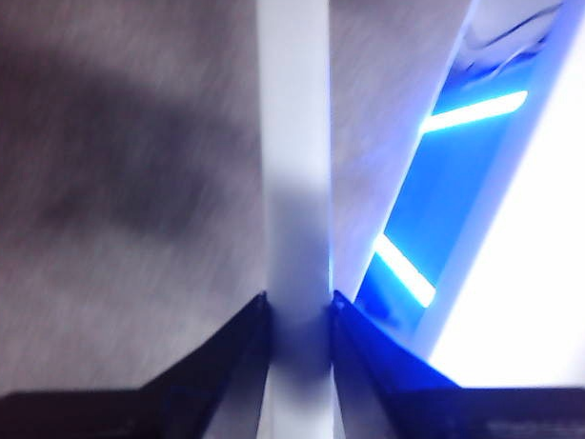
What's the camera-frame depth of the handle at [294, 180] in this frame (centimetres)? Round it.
11 centimetres
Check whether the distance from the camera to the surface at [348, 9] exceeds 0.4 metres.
no
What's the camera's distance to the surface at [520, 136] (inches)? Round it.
8 inches
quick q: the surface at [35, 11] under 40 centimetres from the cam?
yes
